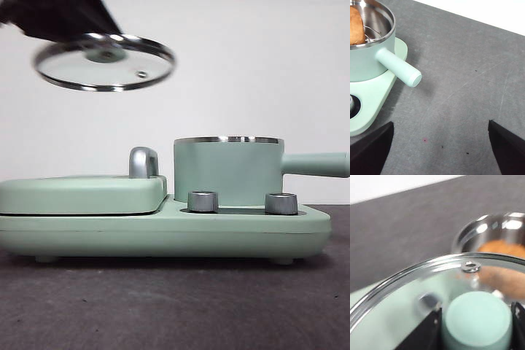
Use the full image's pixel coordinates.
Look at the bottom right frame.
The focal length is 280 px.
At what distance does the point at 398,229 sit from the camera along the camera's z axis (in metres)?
0.58

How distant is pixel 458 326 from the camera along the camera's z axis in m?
0.11

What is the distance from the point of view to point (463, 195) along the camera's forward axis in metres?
0.68

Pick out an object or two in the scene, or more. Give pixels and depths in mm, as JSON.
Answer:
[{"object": "green knob", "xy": [478, 326], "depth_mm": 107}]

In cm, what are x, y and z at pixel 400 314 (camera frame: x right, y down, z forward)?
(-2.1, 3.0, 17.1)

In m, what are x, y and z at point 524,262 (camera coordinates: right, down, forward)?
(0.057, 0.000, 0.179)

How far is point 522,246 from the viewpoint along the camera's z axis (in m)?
0.35

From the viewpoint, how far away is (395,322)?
0.17 metres

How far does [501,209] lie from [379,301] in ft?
1.71

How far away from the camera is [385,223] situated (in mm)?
588

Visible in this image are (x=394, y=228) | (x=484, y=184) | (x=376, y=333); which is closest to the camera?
(x=376, y=333)

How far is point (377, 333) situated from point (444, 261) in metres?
0.06

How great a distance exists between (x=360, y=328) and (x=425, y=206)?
1.641ft

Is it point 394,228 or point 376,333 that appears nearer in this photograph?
point 376,333

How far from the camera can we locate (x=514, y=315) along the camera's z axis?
0.347 feet

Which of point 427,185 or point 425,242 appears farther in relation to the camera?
point 427,185

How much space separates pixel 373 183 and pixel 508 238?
0.39 metres

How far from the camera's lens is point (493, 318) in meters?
0.11
